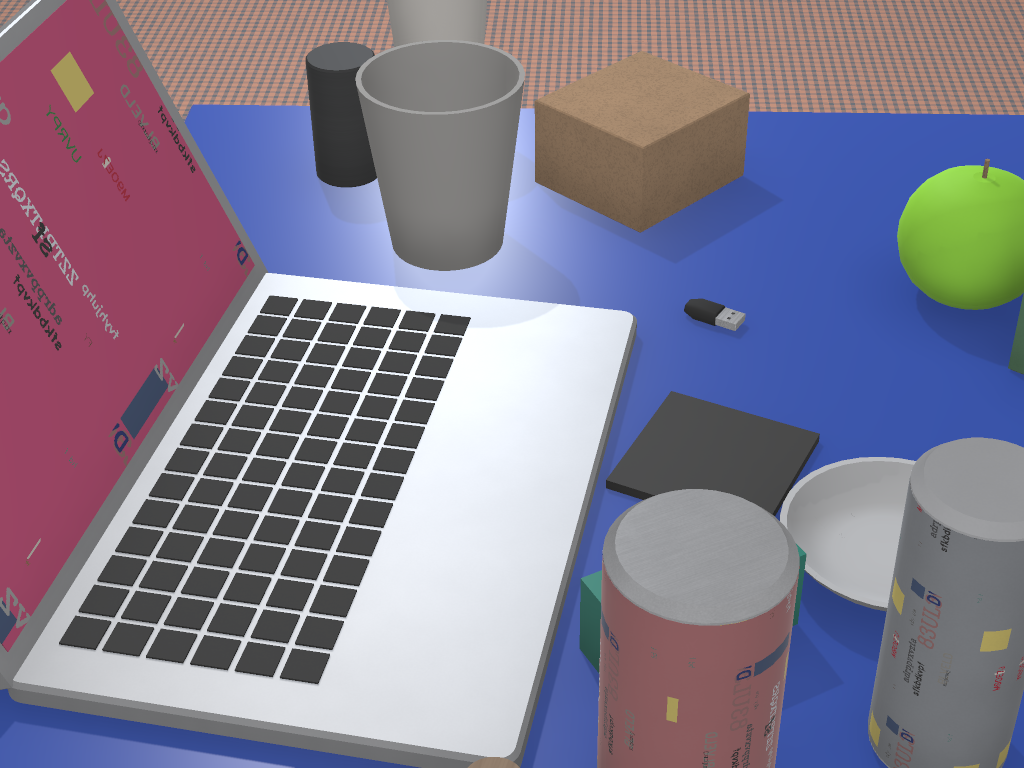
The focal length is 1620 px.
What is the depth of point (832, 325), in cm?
86.0
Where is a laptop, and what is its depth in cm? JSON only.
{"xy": [264, 447], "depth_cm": 76.2}
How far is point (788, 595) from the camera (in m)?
0.53
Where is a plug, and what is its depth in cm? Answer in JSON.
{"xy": [714, 314], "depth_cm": 85.5}
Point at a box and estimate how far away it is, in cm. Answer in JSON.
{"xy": [640, 139], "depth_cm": 91.2}
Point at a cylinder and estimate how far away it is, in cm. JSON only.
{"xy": [339, 115], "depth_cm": 95.6}
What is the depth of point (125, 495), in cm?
73.6
